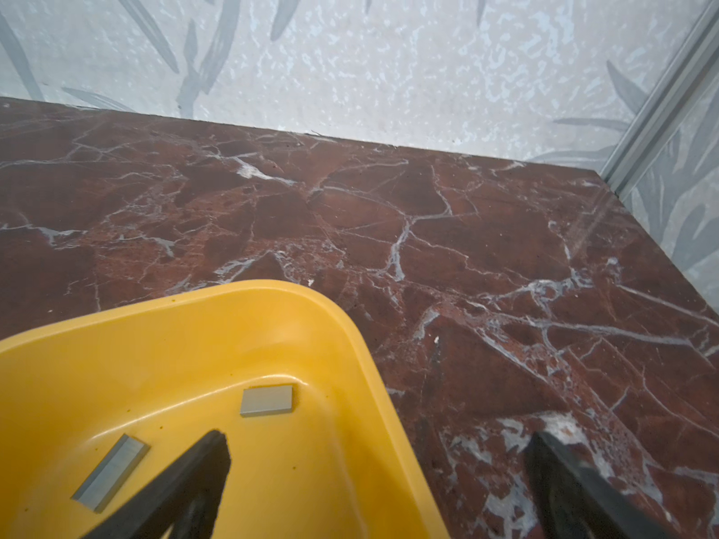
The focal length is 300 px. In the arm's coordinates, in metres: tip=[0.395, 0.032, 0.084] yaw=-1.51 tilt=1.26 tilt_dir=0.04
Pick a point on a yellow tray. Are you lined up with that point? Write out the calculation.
Yellow tray: at (147, 371)
Where the gripper would land if lowered straight down: (360, 489)
Error right in the picture ≈ -0.104 m
Error up in the picture ≈ 0.041 m
Picture right, in the arm's axes = (cos(yaw), sin(yaw)) = (cos(-1.51), sin(-1.51)) = (0.061, -0.998)
Picture up, in the arm's axes = (-sin(yaw), cos(yaw)) = (0.998, 0.061)
Move = error right × picture right + error up × picture up = -0.104 × (0.061, -0.998) + 0.041 × (0.998, 0.061) = (0.035, 0.106) m
Goal = tip + move = (0.395, 0.032) + (0.035, 0.106) = (0.430, 0.138) m
Length of the move = √(0.035² + 0.106²) = 0.112 m
Lined up (within 0.02 m)? 0.112 ≥ 0.02, so no
